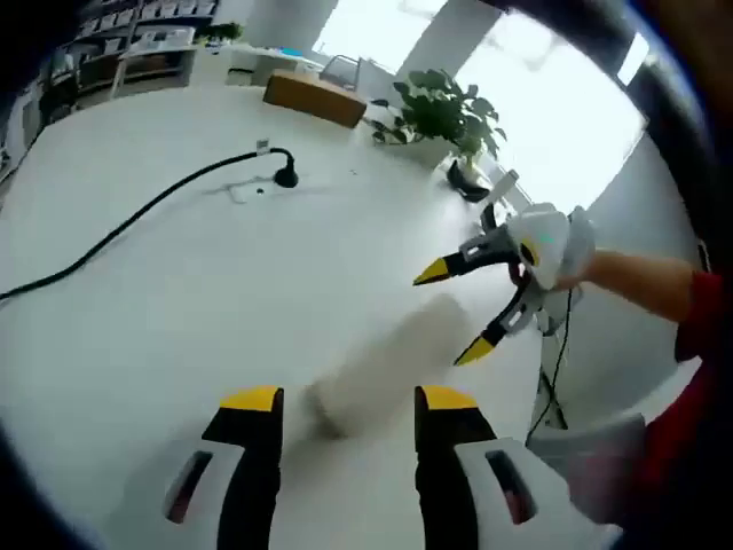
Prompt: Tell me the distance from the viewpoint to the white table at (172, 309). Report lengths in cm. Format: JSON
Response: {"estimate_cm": 15.6}

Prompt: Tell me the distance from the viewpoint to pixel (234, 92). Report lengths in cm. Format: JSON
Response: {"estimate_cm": 45.4}

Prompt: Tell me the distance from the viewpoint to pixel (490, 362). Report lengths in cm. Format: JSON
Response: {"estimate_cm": 34.6}

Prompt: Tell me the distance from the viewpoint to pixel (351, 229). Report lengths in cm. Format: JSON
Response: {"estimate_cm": 34.0}

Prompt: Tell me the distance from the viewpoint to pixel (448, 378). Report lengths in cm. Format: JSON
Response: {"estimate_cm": 27.4}

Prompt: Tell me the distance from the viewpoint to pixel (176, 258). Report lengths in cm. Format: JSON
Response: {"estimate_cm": 18.0}

